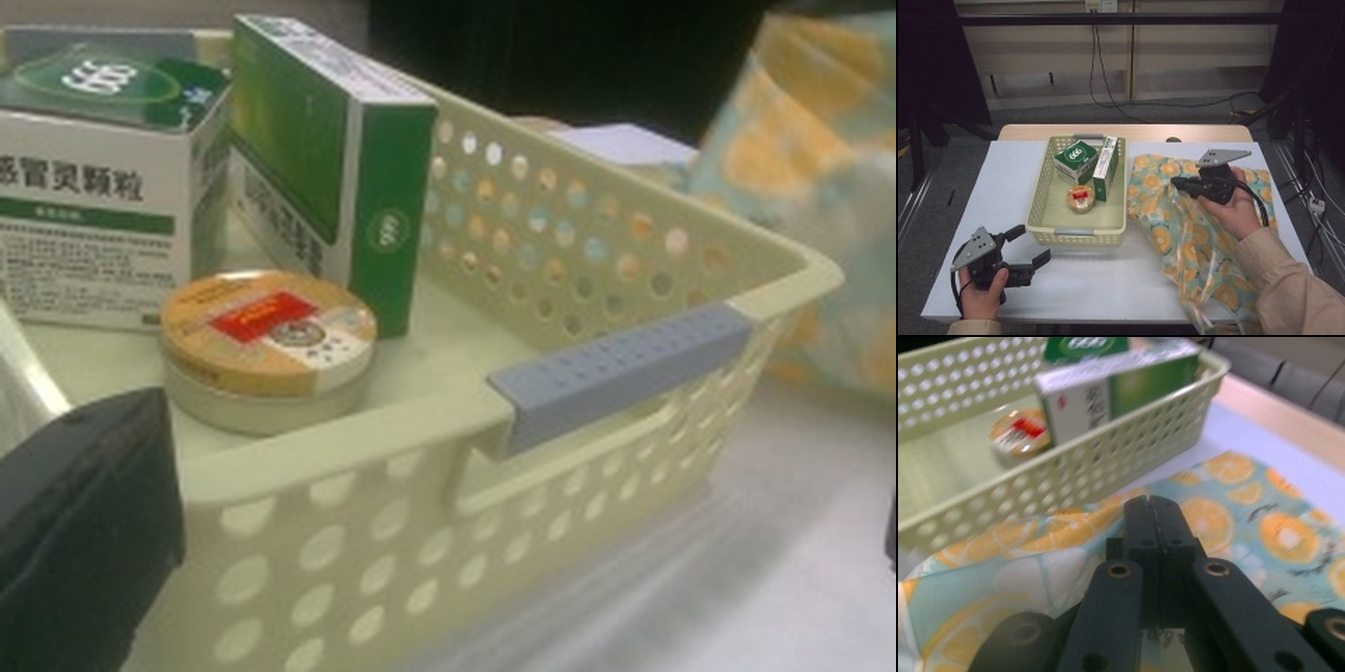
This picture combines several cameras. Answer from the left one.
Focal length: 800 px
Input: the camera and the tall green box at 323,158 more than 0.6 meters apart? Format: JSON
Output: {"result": false}
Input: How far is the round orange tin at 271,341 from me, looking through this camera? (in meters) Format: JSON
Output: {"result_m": 0.254}
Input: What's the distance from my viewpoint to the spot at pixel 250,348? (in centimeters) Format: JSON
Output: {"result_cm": 24.8}
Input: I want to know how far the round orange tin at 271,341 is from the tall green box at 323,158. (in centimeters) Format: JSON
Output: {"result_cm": 7.6}
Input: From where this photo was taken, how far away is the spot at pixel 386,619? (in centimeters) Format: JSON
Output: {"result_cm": 16.7}
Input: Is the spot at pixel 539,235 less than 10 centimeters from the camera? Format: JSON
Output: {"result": false}
